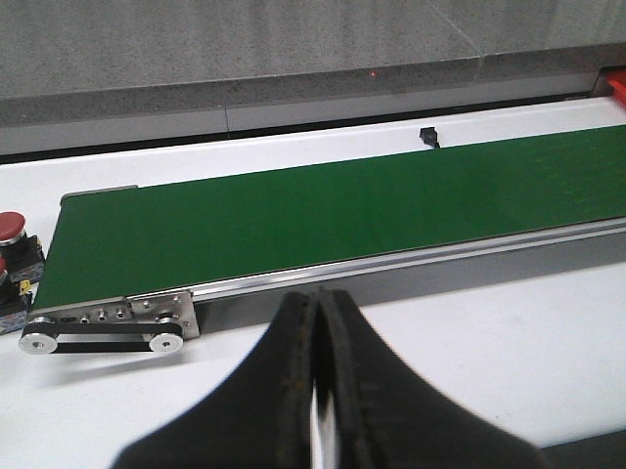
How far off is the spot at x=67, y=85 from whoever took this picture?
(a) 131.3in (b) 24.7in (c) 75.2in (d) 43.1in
(b)
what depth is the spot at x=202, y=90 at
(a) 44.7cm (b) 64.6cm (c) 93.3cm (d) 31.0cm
(b)
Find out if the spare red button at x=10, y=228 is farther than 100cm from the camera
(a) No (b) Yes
(a)
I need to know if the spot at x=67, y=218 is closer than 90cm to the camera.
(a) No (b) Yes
(b)
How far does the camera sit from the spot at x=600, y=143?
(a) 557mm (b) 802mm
(a)
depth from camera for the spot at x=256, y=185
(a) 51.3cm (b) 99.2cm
(a)
